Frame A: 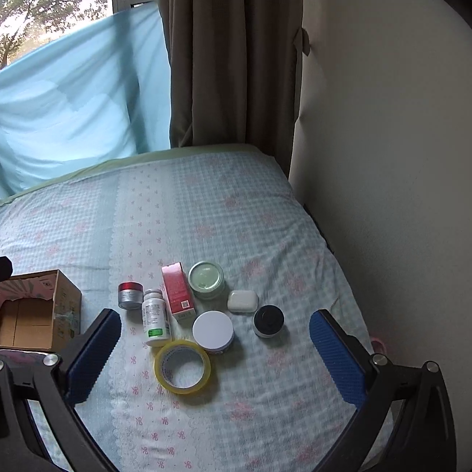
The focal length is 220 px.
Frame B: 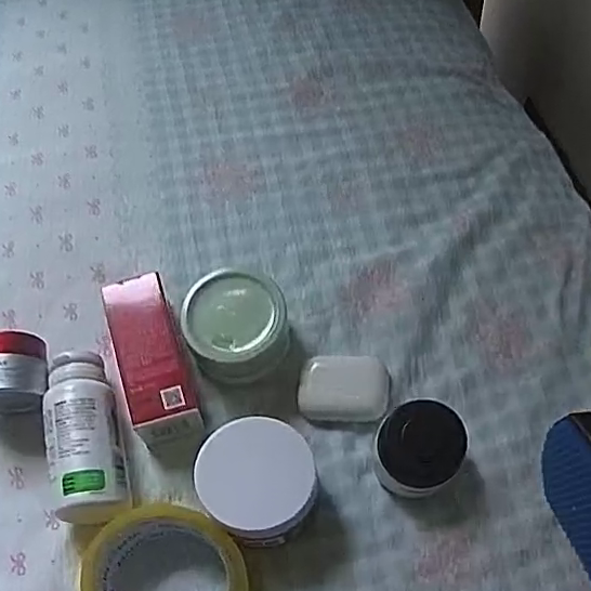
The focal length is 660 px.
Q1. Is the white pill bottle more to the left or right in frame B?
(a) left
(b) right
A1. a

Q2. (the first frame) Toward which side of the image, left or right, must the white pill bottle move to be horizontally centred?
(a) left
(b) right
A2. b

